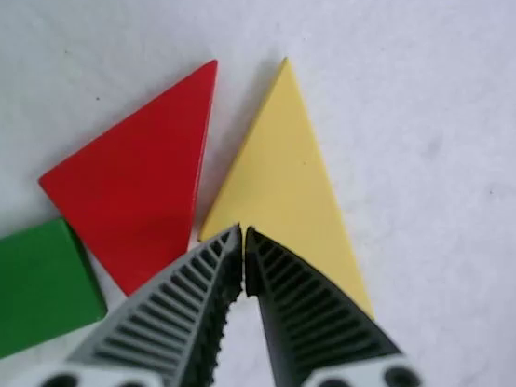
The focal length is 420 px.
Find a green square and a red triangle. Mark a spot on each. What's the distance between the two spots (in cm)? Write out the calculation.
Green square: at (29, 285), depth ~ 12.2 cm
Red triangle: at (141, 194), depth ~ 12.8 cm
Gap in the image plane ~ 4.0 cm
Depth gap = 12.8 - 12.2 = 0.6 cm
Distance = sqrt(gap in the image plane**2 + depth gap**2) = sqrt(4.0**2 + 0.6**2) = 4.0 cm
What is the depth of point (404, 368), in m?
0.077
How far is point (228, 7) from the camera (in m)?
0.136
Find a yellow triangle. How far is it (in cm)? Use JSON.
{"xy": [286, 173], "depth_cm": 13.3}
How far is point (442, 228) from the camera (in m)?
0.149
